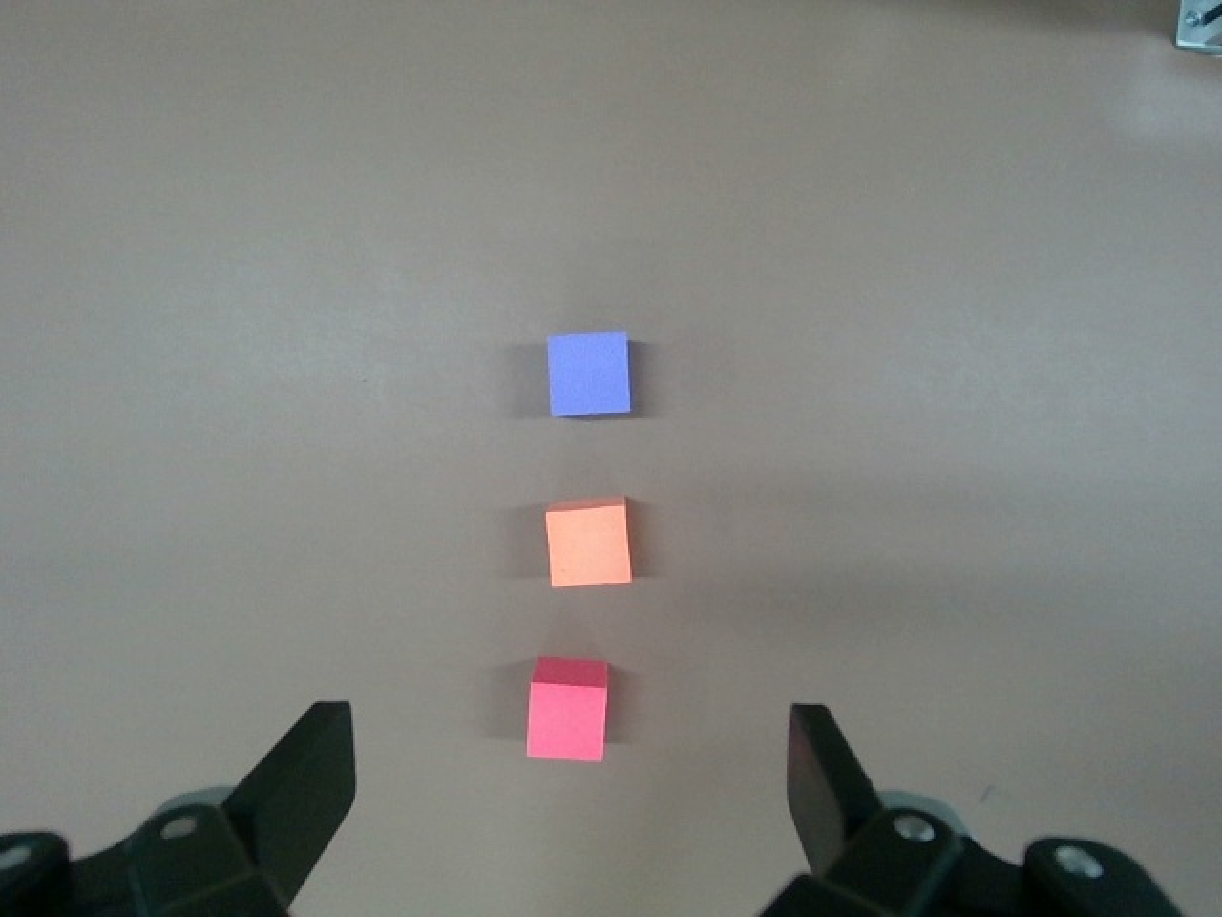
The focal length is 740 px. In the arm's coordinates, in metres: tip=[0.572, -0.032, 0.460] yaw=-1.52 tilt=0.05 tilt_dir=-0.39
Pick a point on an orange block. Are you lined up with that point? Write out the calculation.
Orange block: pixel (587, 530)
Going straight down, the gripper lands at: (594, 524)
Error right in the image ≈ -0.006 m
Error up in the image ≈ -0.005 m
Image right, in the arm's axes = (cos(yaw), sin(yaw)) = (cos(-1.52), sin(-1.52)) = (0.051, -0.999)
Image up, in the arm's axes = (-sin(yaw), cos(yaw)) = (0.999, 0.051)
Move = error right · image right + error up · image up = -0.006 · (0.051, -0.999) + (-0.005) · (0.999, 0.051) = (-0.005, 0.006) m
Goal = tip + move = (0.572, -0.032) + (-0.005, 0.006) = (0.567, -0.026) m
Length of the move = √((-0.005)² + 0.006²) = 0.008 m
Lined up (within 0.02 m)? 0.008 < 0.02, so yes
